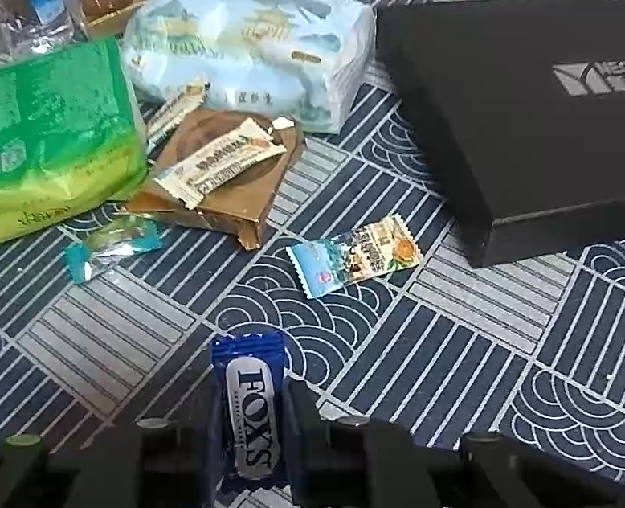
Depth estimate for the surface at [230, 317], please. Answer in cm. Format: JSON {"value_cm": 29.9}
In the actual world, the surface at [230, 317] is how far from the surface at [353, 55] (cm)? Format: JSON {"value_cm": 17.5}
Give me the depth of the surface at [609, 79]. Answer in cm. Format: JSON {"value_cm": 35.0}
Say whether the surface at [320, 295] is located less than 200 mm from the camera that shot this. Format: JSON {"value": false}
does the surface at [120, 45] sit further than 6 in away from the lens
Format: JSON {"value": true}
